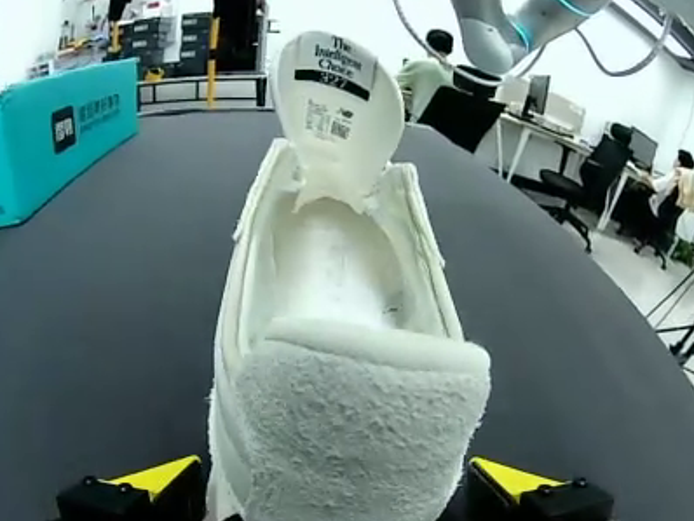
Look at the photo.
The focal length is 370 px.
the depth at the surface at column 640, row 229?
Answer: About 318.6 cm from the camera.
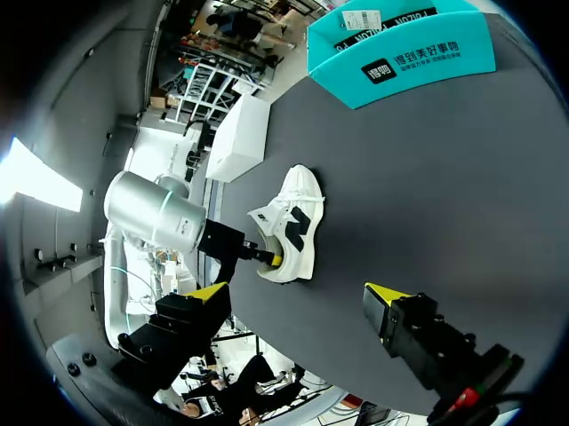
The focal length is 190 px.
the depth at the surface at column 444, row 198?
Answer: About 23.3 cm from the camera.
